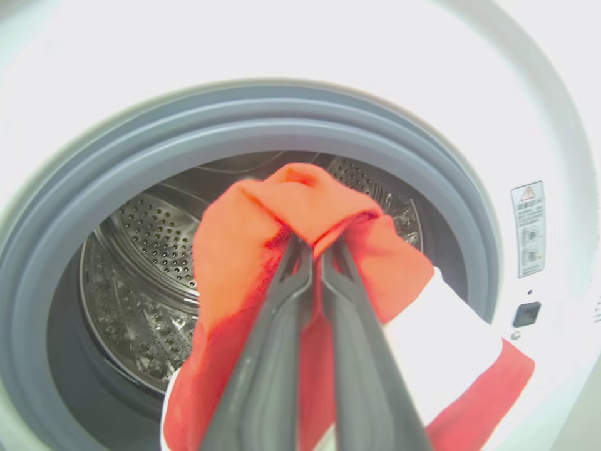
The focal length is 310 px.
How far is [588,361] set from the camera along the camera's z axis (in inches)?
10.67

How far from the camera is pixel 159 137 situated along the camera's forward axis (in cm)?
15.3

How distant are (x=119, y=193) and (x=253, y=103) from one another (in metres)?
0.081

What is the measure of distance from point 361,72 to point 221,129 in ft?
0.250

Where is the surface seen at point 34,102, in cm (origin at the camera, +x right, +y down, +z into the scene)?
(-11.8, -5.5, 14.0)

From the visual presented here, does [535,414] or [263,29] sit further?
[535,414]

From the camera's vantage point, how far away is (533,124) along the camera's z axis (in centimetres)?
17.9

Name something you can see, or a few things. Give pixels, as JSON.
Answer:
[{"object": "striped garment", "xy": [299, 200]}, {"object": "steel drum", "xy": [137, 263]}]

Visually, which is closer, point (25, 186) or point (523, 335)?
point (25, 186)

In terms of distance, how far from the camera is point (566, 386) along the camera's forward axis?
11.04 inches

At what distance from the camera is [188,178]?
0.511 m

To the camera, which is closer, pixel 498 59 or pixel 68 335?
pixel 498 59

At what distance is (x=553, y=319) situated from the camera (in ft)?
0.834

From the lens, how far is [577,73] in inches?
6.08

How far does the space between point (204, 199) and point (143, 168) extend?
1.263 ft

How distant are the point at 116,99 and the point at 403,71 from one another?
0.140m

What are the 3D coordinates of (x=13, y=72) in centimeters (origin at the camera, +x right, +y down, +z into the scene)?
(-12.3, -6.6, 13.3)

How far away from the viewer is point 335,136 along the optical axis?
0.163m
